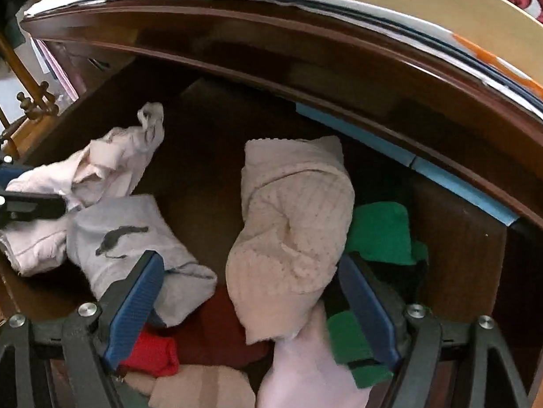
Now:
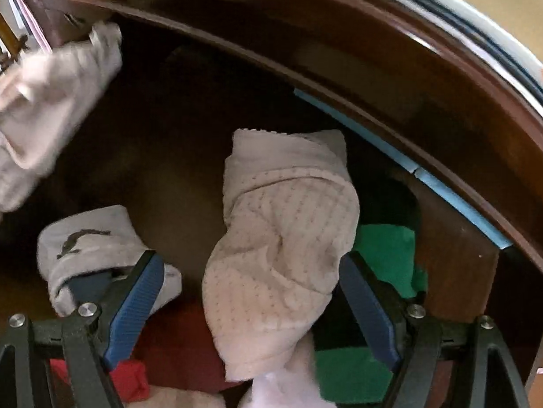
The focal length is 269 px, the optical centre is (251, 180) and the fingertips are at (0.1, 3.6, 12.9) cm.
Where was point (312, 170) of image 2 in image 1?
[309, 164]
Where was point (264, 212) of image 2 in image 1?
[272, 201]
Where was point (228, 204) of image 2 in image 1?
[245, 203]
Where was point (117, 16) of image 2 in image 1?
[138, 57]
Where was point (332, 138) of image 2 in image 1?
[329, 141]
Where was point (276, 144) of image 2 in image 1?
[280, 148]
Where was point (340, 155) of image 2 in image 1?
[336, 154]
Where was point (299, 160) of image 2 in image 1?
[299, 158]
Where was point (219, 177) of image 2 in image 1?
[238, 185]
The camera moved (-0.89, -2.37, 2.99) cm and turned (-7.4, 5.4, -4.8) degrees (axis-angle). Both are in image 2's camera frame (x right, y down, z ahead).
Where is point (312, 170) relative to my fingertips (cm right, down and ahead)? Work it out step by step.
In image 1: (309, 164)
Lens distortion: small
With the camera's turn undone = (309, 164) rotated by (7.4, -5.4, 4.8) degrees = (286, 133)
Disparity in y = 133 − 170 = -37 px
Pixels from centre = 133 − 180 = -47 px
Depth = (focal length × move down − pixels from centre × move ahead) / disparity = (269 × (-2.37) − (-47) × 2.99) / (-37) = (-637.53 − (-140.53)) / (-37) = -497 / (-37) = 13.4 cm
Right of the camera = (x − centre x) × depth / focal length = (312 − 251) × 13.4 / 269 = 3.0 cm
Down from the camera = (y − centre y) × depth / focal length = (170 − 180) × 13.4 / 269 = -0.5 cm
Offset = (right, down, depth) − fingertips = (3.0, -0.5, 13.4) − (0.1, 3.6, 12.9) = (2.9, -4.1, 0.5) cm
Would the fingertips close on that exact spot? no
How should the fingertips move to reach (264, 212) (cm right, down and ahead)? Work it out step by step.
In image 1: (272, 201)
Lens distortion: small
With the camera's turn undone = (272, 201) rotated by (7.4, -5.4, 4.8) degrees = (246, 167)
Disparity in y = 167 − 212 = -45 px
Pixels from centre = 167 − 180 = -13 px
Depth = (focal length × move down − pixels from centre × move ahead) / disparity = (269 × (-2.37) − (-13) × 2.99) / (-45) = (-637.53 − (-38.87)) / (-45) = -598.66 / (-45) = 13.3 cm
Right of the camera = (x − centre x) × depth / focal length = (264 − 251) × 13.3 / 269 = 0.6 cm
Down from the camera = (y − centre y) × depth / focal length = (212 − 180) × 13.3 / 269 = 1.6 cm
Offset = (right, down, depth) − fingertips = (0.6, 1.6, 13.3) − (0.1, 3.6, 12.9) = (0.5, -2.0, 0.4) cm
Would the fingertips close on that exact spot? no
